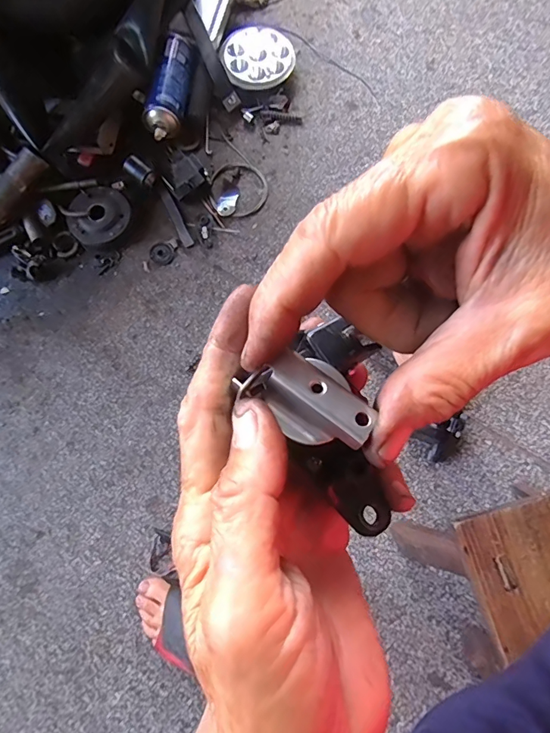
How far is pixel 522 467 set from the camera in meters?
0.644

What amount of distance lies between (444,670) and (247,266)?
2.149 ft

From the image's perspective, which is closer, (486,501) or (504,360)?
(504,360)

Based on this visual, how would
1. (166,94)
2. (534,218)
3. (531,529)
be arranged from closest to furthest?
(534,218), (531,529), (166,94)

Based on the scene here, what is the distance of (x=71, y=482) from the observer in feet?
2.140

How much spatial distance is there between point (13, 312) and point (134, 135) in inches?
14.32

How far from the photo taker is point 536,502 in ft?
1.516

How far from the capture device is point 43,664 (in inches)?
23.66

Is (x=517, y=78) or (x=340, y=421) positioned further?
(x=517, y=78)

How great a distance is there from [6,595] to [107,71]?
795 millimetres

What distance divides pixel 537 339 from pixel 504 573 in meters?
0.432

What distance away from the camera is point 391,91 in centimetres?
79.5

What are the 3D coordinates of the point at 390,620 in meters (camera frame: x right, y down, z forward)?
(0.160, 0.354, 0.605)

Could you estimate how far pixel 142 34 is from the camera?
0.697m

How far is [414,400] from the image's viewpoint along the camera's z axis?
0.123m

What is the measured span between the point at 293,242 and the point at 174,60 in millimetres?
791

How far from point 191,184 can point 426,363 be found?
69.4cm

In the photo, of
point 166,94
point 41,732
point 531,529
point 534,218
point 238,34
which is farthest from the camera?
point 238,34

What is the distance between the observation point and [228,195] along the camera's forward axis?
74.5 centimetres

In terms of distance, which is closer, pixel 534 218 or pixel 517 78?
pixel 534 218

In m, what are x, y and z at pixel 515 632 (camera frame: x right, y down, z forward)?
(0.241, 0.267, 0.436)

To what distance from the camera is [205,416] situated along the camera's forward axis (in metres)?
0.141

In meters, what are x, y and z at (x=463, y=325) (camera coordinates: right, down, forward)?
(0.053, -0.012, 0.123)
